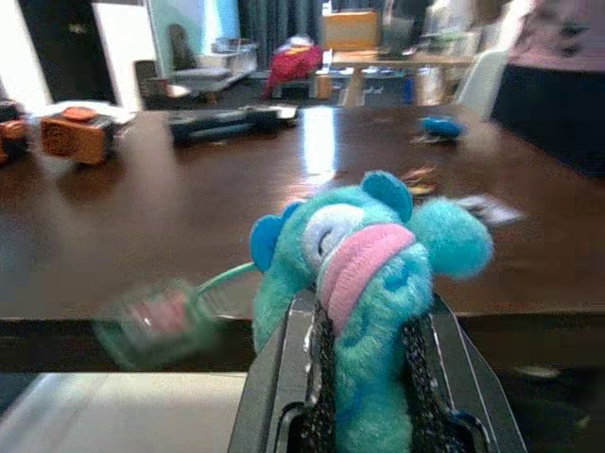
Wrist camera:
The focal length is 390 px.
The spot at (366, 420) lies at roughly 8.0 cm from the camera.
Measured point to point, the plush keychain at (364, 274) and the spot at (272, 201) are 34.6 cm apart.
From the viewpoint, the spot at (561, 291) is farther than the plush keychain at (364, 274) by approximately 18.4 cm.
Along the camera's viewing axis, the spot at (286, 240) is 11.5 cm out.
